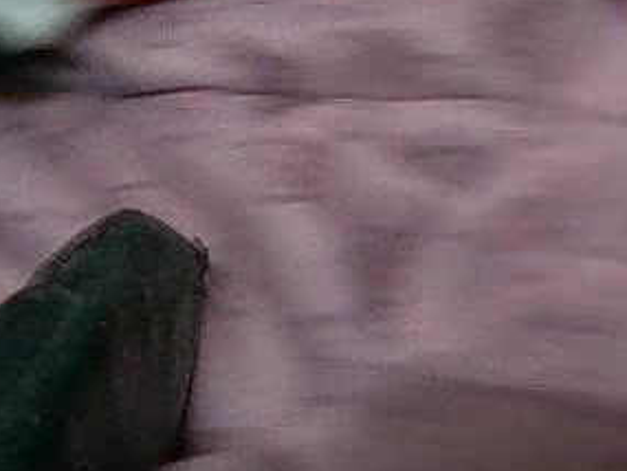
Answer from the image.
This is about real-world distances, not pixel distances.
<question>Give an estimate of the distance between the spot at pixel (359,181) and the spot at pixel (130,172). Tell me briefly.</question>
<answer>About 2.8 cm.</answer>
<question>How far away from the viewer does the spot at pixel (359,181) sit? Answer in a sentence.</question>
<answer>It's roughly 10.4 cm from the lens.</answer>
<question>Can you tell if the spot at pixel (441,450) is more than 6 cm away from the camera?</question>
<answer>Yes.</answer>
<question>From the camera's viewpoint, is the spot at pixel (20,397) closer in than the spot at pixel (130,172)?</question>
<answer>Yes.</answer>
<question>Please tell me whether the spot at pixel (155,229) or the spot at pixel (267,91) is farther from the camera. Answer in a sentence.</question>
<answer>The spot at pixel (267,91) is farther.</answer>
